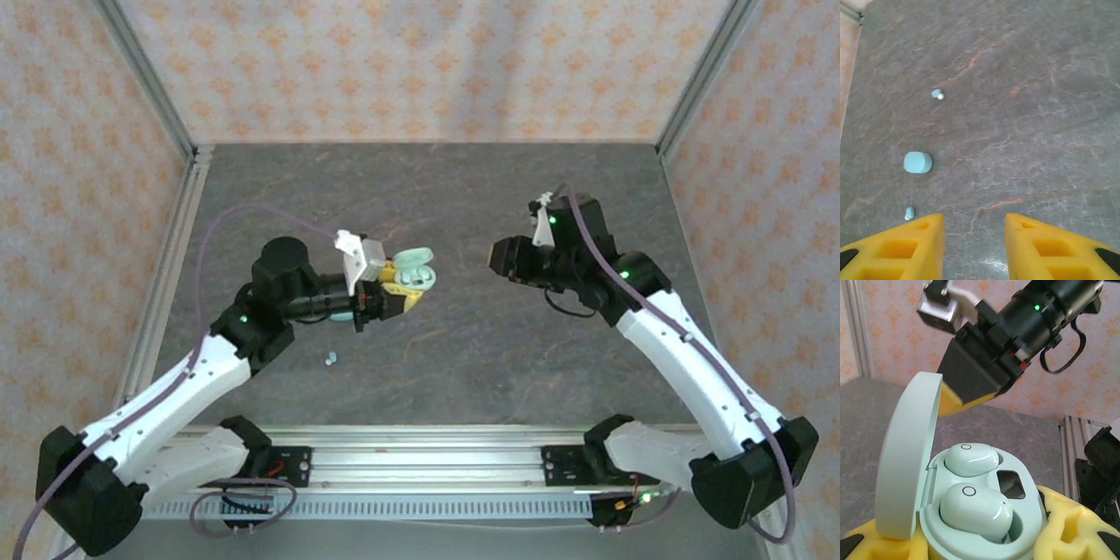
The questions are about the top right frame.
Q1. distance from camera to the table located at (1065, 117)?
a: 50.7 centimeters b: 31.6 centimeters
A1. b

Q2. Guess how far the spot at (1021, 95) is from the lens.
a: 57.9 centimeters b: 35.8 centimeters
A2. b

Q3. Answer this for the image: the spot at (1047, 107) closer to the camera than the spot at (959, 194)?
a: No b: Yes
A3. b

